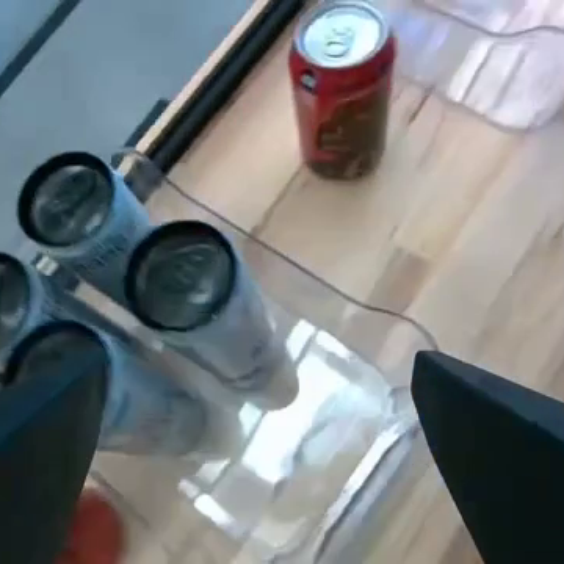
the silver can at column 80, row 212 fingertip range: 17.3 cm
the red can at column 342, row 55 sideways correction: right 6.2 cm
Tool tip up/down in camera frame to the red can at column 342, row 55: up
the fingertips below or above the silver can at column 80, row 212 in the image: below
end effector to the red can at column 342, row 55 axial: 22.8 cm
